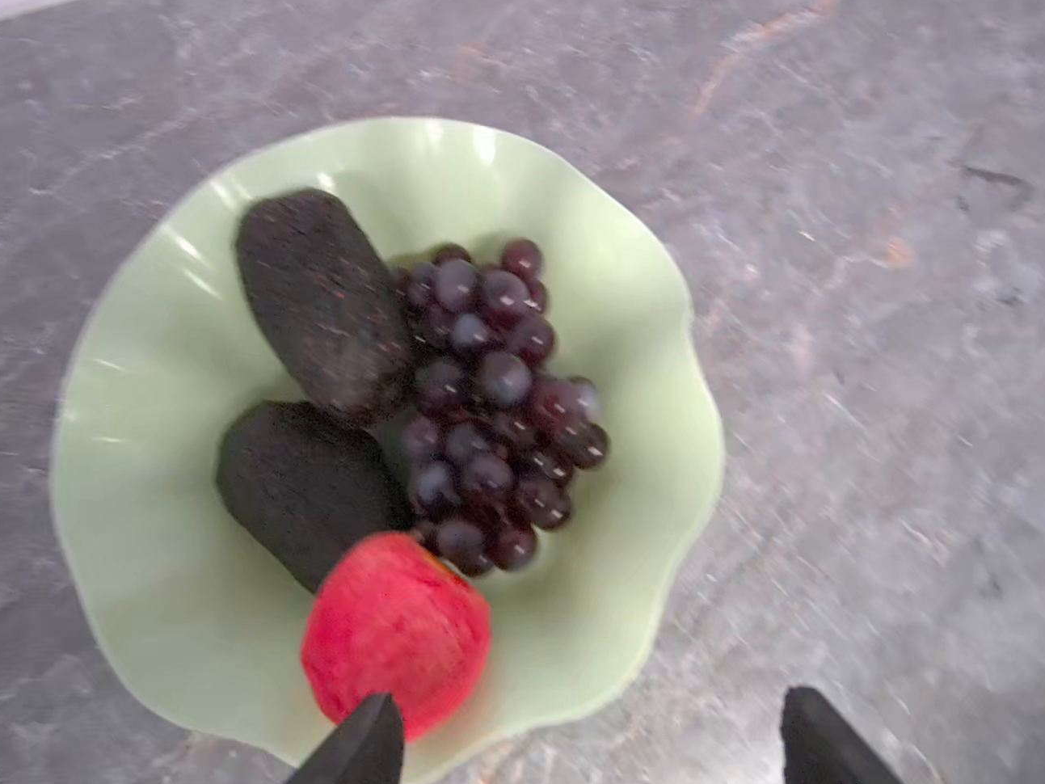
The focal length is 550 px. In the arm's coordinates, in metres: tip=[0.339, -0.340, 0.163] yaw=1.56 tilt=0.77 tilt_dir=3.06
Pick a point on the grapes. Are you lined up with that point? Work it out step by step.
Grapes: at (493, 408)
Where the gripper would land if lowered straight down: (553, 667)
Error right in the image ≈ -0.022 m
Error up in the image ≈ 0.083 m
Image right, in the arm's axes = (cos(yaw), sin(yaw)) = (cos(1.56), sin(1.56)) = (0.011, 1.000)
Image up, in the arm's axes = (-sin(yaw), cos(yaw)) = (-1.000, 0.011)
Move = error right × image right + error up × image up = -0.022 × (0.011, 1.000) + 0.083 × (-1.000, 0.011) = (-0.083, -0.021) m
Target = tip + move = (0.339, -0.340) + (-0.083, -0.021) = (0.256, -0.361) m
Distance to move = √((-0.083)² + (-0.021)²) = 0.086 m
Lined up (within 0.02 m)? 0.086 ≥ 0.02, so no
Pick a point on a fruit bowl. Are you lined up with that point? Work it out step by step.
Fruit bowl: at (148, 408)
Where the gripper would land if lowered straight down: (553, 667)
Error right in the image ≈ -0.149 m
Error up in the image ≈ 0.084 m
Image right, in the arm's axes = (cos(yaw), sin(yaw)) = (cos(1.56), sin(1.56)) = (0.011, 1.000)
Image up, in the arm's axes = (-sin(yaw), cos(yaw)) = (-1.000, 0.011)
Move = error right × image right + error up × image up = -0.149 × (0.011, 1.000) + 0.084 × (-1.000, 0.011) = (-0.086, -0.148) m
Target = tip + move = (0.339, -0.340) + (-0.086, -0.148) = (0.253, -0.488) m
Distance to move = √((-0.086)² + (-0.148)²) = 0.171 m
Lined up (within 0.02 m)? 0.171 ≥ 0.02, so no
